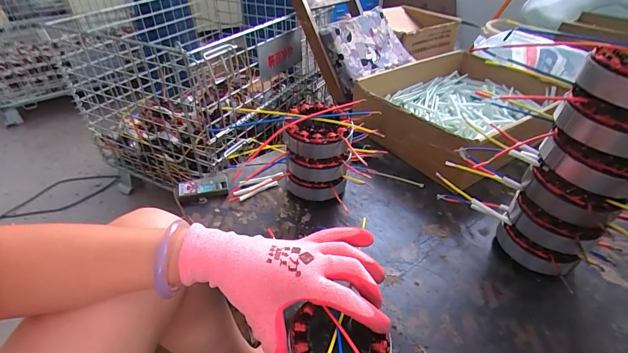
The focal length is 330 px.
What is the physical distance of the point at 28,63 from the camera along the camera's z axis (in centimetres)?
181.3

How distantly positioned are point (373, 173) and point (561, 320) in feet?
0.92

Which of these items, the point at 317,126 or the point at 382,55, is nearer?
the point at 317,126

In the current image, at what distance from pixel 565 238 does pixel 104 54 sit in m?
1.28

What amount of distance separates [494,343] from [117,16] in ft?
7.15

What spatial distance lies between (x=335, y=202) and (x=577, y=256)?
27.6 cm

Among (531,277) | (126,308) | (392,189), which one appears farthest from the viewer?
(392,189)

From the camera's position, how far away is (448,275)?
15.06 inches

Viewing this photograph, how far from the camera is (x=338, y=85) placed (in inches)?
47.70

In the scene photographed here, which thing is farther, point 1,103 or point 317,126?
point 1,103

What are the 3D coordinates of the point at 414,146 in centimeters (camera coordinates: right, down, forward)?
(15.6, -4.6, 52.3)

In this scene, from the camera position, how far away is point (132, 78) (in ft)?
3.56

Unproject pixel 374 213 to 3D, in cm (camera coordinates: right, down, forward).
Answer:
(8.2, 5.0, 45.4)

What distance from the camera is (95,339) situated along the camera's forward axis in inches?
12.44

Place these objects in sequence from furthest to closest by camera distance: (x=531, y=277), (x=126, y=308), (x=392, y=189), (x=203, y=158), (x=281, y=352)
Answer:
1. (x=203, y=158)
2. (x=392, y=189)
3. (x=531, y=277)
4. (x=126, y=308)
5. (x=281, y=352)

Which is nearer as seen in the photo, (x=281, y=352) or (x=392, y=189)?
(x=281, y=352)

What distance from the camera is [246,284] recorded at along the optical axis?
0.28 m

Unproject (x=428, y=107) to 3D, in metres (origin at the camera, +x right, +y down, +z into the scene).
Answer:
(0.212, -0.127, 0.619)

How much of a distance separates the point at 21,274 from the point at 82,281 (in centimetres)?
4.9

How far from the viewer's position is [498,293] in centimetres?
36.4

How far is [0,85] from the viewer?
5.435 ft

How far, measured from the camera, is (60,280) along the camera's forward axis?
286 mm

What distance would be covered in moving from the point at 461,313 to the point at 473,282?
46mm
